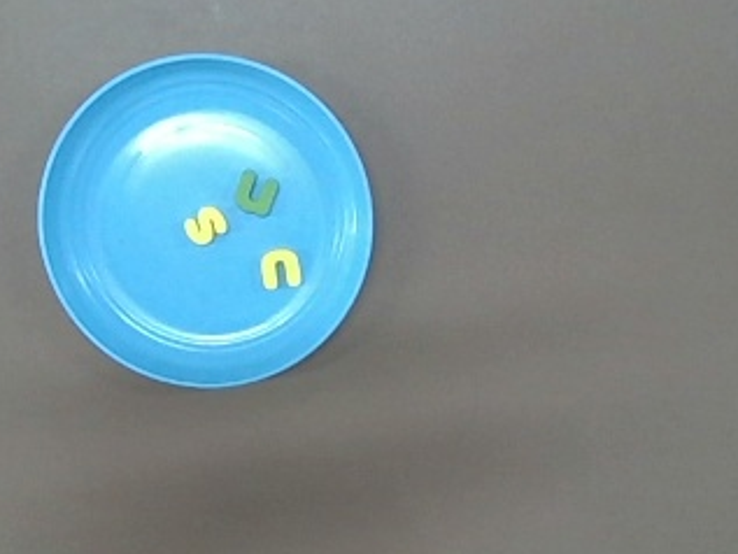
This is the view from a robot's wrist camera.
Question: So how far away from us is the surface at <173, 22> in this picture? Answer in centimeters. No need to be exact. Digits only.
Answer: 53

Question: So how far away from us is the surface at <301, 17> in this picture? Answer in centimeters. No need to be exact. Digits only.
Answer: 54

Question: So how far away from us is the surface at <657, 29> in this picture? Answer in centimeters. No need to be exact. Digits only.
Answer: 56

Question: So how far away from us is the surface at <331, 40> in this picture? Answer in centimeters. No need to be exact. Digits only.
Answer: 54

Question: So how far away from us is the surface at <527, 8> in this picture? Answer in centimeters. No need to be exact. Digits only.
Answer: 55

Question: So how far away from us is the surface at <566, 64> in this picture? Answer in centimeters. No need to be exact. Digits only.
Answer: 56

